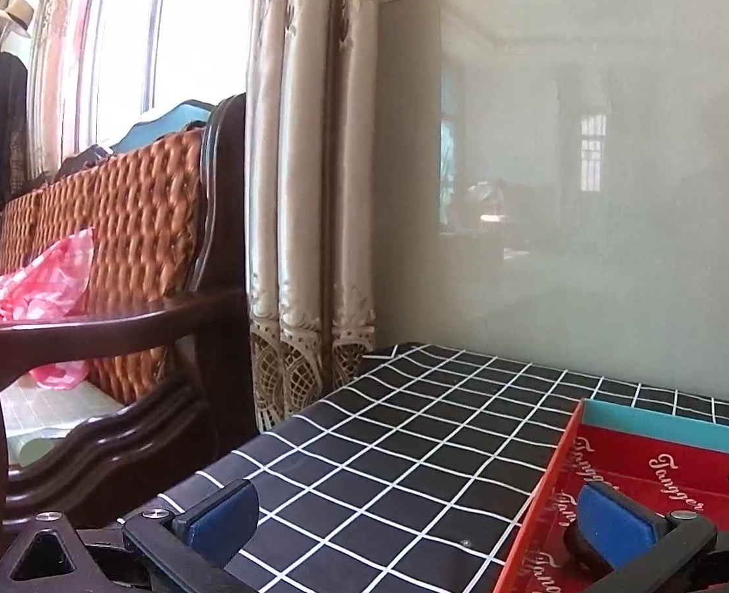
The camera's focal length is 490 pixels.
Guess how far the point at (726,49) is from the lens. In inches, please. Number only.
15.7
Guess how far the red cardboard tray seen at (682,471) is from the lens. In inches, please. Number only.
11.2
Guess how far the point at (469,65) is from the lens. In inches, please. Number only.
23.6
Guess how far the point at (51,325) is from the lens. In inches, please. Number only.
18.4
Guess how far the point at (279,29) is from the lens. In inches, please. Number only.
22.8
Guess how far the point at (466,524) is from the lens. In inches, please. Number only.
10.9
